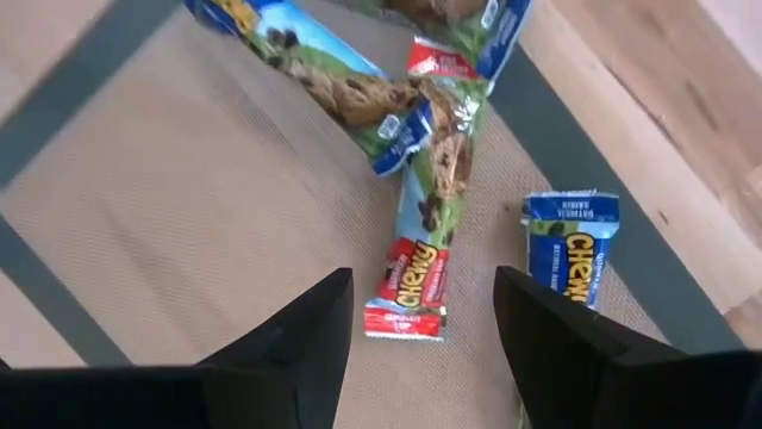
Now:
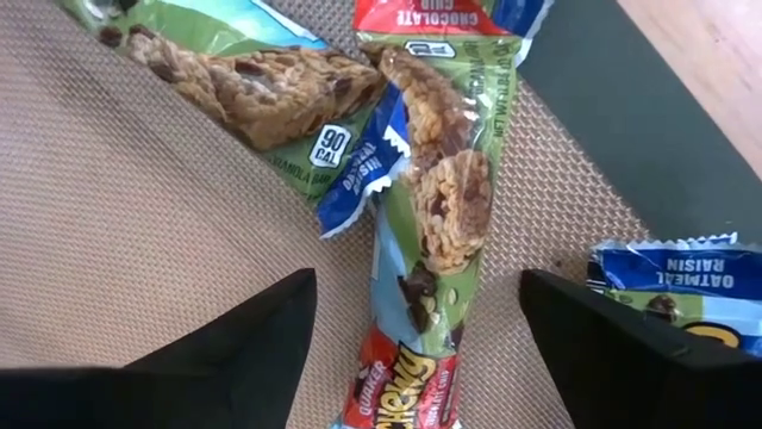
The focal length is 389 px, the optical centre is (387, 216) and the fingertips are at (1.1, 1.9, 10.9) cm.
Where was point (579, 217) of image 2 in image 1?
[518, 181]
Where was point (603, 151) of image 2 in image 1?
[531, 144]
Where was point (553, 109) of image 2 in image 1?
[506, 121]
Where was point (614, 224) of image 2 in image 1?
[537, 186]
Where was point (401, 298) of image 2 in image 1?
[419, 214]
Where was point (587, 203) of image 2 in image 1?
[522, 172]
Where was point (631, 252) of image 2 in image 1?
[544, 198]
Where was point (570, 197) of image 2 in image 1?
[513, 169]
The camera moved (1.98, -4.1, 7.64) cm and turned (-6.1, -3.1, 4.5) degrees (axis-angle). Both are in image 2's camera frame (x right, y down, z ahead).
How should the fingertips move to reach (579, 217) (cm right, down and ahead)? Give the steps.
Same point in image 1: (518, 181)
Lens distortion: small
Corrected for the turn = (518, 181) rotated by (6.1, 3.1, -4.5) degrees = (539, 126)
Shift in y = 126 − 217 = -91 px
Pixels from centre = 126 − 216 = -90 px
Depth = (focal length × move down − pixels from centre × move ahead) ÷ shift = (389 × (-4.1) − (-90) × 7.64) ÷ (-91) = (-1594.9 − (-687.6)) ÷ (-91) = -907.3 ÷ (-91) = 10.0 cm
Right of the camera = (x − centre x) × depth ÷ focal length = (579 − 387) × 10.0 ÷ 389 = 4.9 cm
Down from the camera = (y − centre y) × depth ÷ focal length = (217 − 216) × 10.0 ÷ 389 = 0.0 cm
Offset = (right, down, depth) − fingertips = (4.9, 0.0, 10.0) − (1.1, 1.9, 10.9) = (3.8, -1.9, -0.9) cm
If I closed now, would that point be between the fingertips? no
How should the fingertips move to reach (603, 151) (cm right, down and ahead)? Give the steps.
Same point in image 1: (531, 144)
Lens distortion: small
Corrected for the turn = (531, 144) rotated by (6.1, 3.1, -4.5) degrees = (552, 85)
Shift in y = 85 − 151 = -66 px
Pixels from centre = 85 − 216 = -131 px
Depth = (focal length × move down − pixels from centre × move ahead) ÷ shift = (389 × (-4.1) − (-131) × 7.64) ÷ (-66) = (-1594.9 − (-1000.84)) ÷ (-66) = -594.06 ÷ (-66) = 9.0 cm
Right of the camera = (x − centre x) × depth ÷ focal length = (603 − 387) × 9.0 ÷ 389 = 5.0 cm
Down from the camera = (y − centre y) × depth ÷ focal length = (151 − 216) × 9.0 ÷ 389 = -1.5 cm
Offset = (right, down, depth) − fingertips = (5.0, -1.5, 9.0) − (1.1, 1.9, 10.9) = (3.9, -3.4, -1.9) cm
If I closed now, would that point be between the fingertips? no
